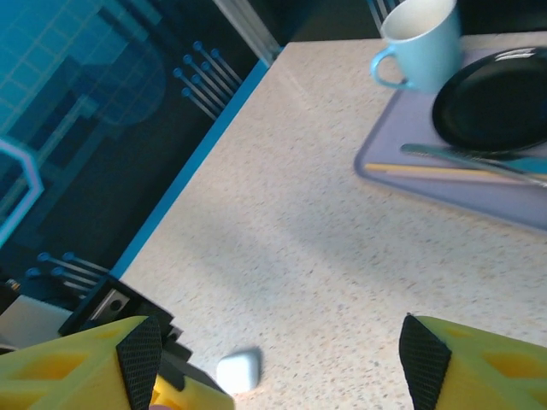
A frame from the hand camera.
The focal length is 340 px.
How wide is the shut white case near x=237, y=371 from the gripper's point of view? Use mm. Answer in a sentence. From the image, the width of the shut white case near x=237, y=371 is estimated at 61 mm.
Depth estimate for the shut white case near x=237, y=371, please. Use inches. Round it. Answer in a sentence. The shut white case near x=237, y=371 appears at a camera distance of 16 in.
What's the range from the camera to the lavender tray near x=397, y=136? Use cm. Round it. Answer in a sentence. In camera coordinates, the lavender tray near x=397, y=136 has a depth of 46 cm.
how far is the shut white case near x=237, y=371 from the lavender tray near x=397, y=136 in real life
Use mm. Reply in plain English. Straight-line distance, the lavender tray near x=397, y=136 to the shut white case near x=237, y=371: 371 mm.
